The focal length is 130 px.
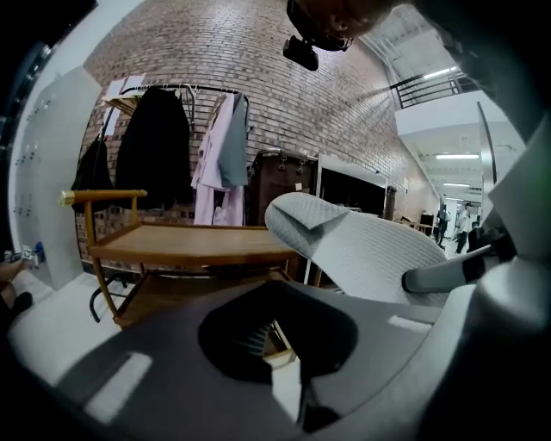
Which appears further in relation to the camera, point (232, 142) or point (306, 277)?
point (306, 277)

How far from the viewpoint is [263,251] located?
0.957 ft

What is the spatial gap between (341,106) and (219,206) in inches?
70.86

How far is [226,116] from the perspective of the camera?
481 mm

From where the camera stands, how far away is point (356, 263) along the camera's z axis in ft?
0.429

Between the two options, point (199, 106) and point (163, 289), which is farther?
point (199, 106)

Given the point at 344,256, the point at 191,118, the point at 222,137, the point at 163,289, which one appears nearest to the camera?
the point at 344,256

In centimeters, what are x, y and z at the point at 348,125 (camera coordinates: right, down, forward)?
(90.3, -114.1, 126.9)

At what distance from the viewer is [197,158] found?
82.9 cm

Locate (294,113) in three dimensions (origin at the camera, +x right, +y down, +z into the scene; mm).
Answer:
(181, -986, 1019)

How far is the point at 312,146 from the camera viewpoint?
45.11 inches

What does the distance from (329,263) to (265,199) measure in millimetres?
538

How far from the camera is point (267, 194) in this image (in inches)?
25.41

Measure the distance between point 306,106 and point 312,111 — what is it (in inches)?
2.93

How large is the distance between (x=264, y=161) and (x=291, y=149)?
0.572m

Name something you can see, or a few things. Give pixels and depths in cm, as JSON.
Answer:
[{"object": "slipper", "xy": [362, 251], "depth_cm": 13.3}]

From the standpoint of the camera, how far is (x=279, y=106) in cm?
96.1

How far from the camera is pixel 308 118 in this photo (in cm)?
107.9
